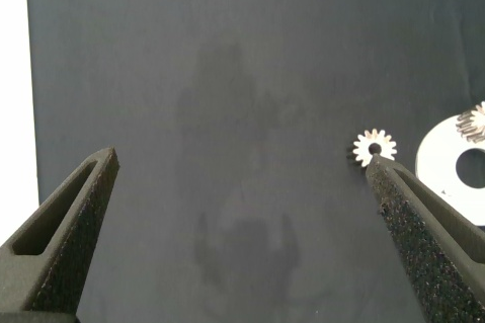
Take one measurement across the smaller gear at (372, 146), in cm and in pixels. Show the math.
Physical size ≈ 4.7 cm
Endpoints: (354, 151), (393, 141)
Apparent size = √((393 - 354)² + (151 - 141)²) = 40 px
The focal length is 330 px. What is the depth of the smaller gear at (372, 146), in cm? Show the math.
Distance = focal length × physical size / apparent size = 330 × 4.7 / 40 = 38.8 cm
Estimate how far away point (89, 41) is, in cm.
47.8
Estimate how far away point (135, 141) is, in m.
0.457
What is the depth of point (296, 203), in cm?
42.8
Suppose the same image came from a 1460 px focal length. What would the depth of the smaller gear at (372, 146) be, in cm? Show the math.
Distance = focal length × physical size / apparent size = 1460 × 4.7 / 40 = 171.6 cm
